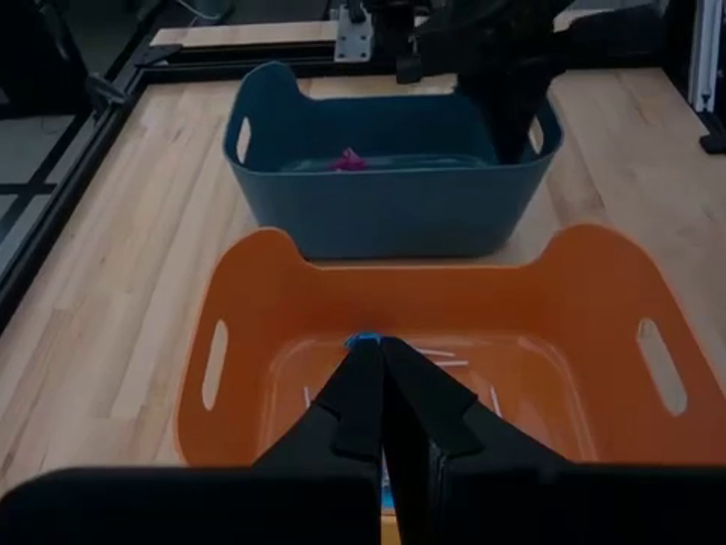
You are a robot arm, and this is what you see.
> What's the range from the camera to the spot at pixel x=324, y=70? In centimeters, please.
69.3 cm
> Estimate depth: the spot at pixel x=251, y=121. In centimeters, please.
49.3 cm
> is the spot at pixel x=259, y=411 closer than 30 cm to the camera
Nope
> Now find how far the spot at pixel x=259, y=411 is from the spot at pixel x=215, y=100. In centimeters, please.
47.0 cm
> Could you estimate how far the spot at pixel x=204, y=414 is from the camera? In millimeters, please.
287 mm
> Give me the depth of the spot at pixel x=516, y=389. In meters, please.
0.382 m
